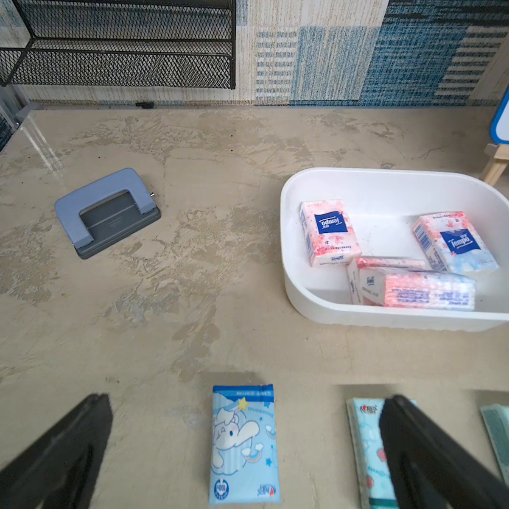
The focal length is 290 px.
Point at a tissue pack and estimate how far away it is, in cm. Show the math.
Position in the image: (333, 246)
Endpoints: (323, 201), (337, 263)
Apparent size = √((337 − 323)² + (263 − 201)²) = 64 px
Real size ≈ 7.3 cm
Depth = focal length × real size / apparent size = 290 × 7.3 / 64 = 33.1 cm
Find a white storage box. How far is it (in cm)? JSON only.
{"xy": [386, 197], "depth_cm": 34.0}
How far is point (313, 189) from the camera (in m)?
0.335
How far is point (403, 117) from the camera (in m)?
0.483
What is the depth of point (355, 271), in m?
0.295
